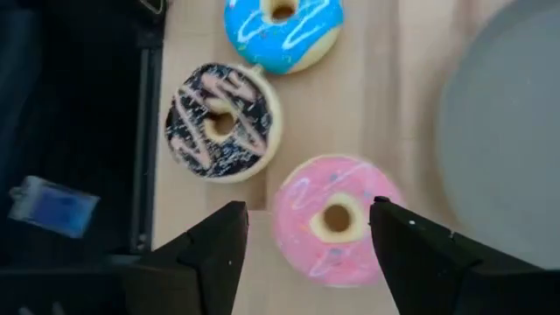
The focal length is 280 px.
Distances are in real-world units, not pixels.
[INFO] Euclidean the spot at pixel (539, 23)–the spot at pixel (448, 177): 110 millimetres.
[INFO] the spot at pixel (452, 218) camera depth: 179 millimetres.
[INFO] depth to the spot at pixel (315, 27): 179 millimetres.
[INFO] the spot at pixel (452, 218) distance from the spot at pixel (428, 18): 134 millimetres.
[INFO] the spot at pixel (315, 27) → the spot at pixel (216, 110) length: 83 millimetres.
[INFO] lens-to-spot at pixel (313, 290) distance: 194 millimetres.
[INFO] camera range to the spot at pixel (428, 18): 191 millimetres.
[INFO] the spot at pixel (539, 23) depth: 172 millimetres.
